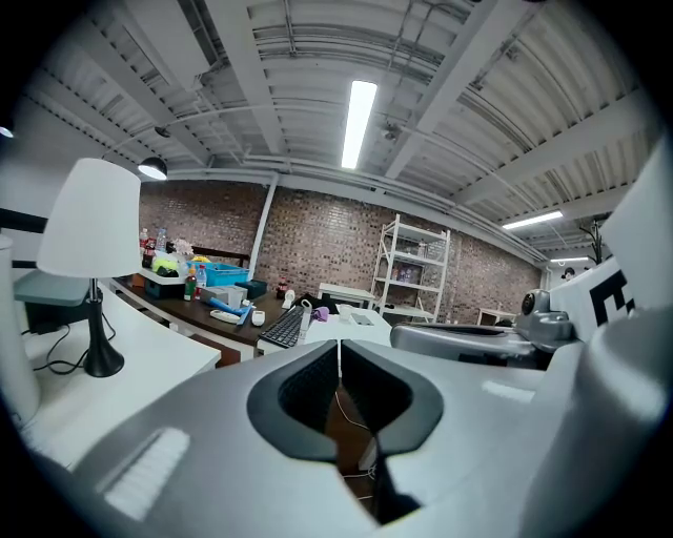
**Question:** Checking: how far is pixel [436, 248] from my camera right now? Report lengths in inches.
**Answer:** 115.6

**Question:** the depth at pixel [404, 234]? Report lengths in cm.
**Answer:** 263.7

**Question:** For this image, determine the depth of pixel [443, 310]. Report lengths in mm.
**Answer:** 2951

